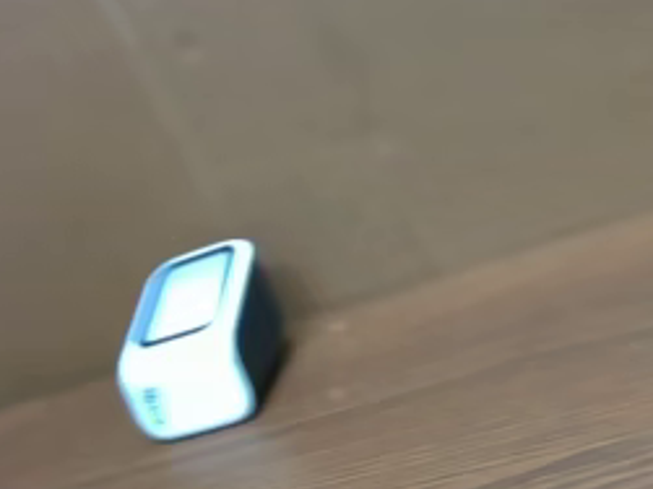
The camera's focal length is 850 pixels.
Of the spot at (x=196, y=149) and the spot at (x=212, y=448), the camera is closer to the spot at (x=212, y=448).
